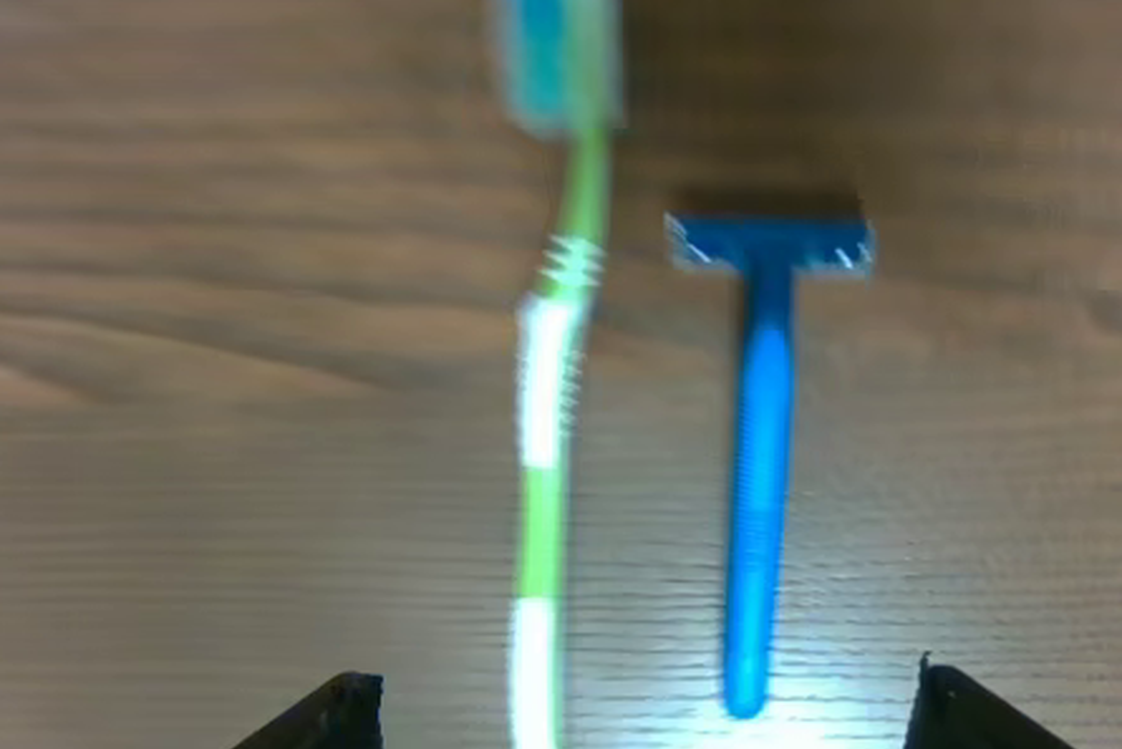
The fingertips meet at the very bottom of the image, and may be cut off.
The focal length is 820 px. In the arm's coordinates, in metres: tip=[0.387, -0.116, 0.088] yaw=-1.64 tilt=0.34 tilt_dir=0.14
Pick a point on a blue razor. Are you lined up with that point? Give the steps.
Blue razor: at (770, 245)
Going straight down, the gripper lands at: (656, 516)
Gap right in the picture ≈ 0.024 m
Gap up in the picture ≈ 0.061 m
Picture right, in the arm's axes = (cos(yaw), sin(yaw)) = (cos(-1.64), sin(-1.64)) = (-0.069, -0.998)
Picture up, in the arm's axes = (-sin(yaw), cos(yaw)) = (0.998, -0.069)
Move = gap right · picture right + gap up · picture up = 0.024 · (-0.069, -0.998) + 0.061 · (0.998, -0.069) = (0.059, -0.028) m
Goal = tip + move = (0.387, -0.116) + (0.059, -0.028) = (0.446, -0.144) m
Length of the move = √(0.059² + (-0.028)²) = 0.065 m
Lined up (within 0.02 m)? 0.065 ≥ 0.02, so no
